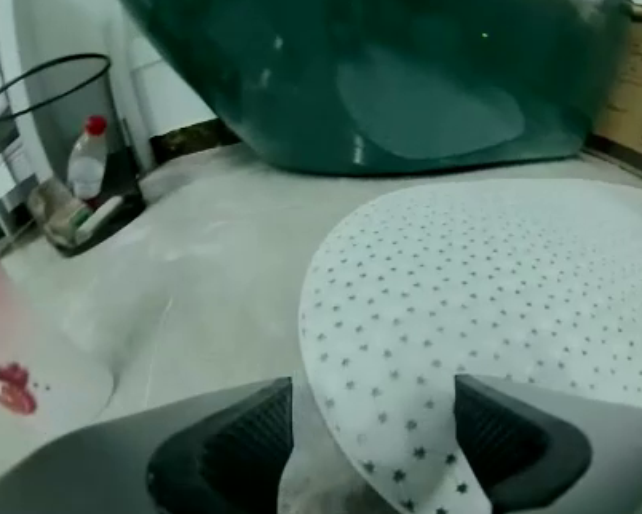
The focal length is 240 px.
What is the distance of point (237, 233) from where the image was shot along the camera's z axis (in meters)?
0.29

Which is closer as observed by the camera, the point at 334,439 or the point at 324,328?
the point at 334,439

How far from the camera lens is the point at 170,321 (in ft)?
0.66

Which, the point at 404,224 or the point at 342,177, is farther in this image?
the point at 342,177

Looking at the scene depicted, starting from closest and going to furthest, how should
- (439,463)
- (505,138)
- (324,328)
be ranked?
1. (439,463)
2. (324,328)
3. (505,138)

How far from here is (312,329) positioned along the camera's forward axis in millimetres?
164

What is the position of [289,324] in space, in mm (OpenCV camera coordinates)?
(-24, 50, 179)

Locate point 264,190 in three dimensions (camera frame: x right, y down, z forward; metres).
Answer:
(-0.092, -0.104, 0.387)

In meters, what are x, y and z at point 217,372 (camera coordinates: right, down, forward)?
(-0.072, 0.077, 0.158)

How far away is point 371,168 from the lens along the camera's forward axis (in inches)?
14.58

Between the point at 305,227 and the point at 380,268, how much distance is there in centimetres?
11.6

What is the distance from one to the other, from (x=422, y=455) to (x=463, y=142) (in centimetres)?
43.9

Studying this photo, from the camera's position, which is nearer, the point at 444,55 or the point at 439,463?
the point at 439,463

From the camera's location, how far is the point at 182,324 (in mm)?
196

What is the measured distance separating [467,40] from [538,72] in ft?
0.60

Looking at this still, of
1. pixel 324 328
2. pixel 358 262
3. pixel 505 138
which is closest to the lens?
pixel 324 328

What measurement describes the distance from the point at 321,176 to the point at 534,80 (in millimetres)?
427

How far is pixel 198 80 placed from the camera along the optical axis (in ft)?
1.05

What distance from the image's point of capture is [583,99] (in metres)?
0.28

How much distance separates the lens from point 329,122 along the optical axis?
32.1cm

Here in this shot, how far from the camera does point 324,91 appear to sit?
0.938 feet

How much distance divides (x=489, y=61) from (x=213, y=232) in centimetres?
46.1

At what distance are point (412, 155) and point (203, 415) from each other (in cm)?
39.7
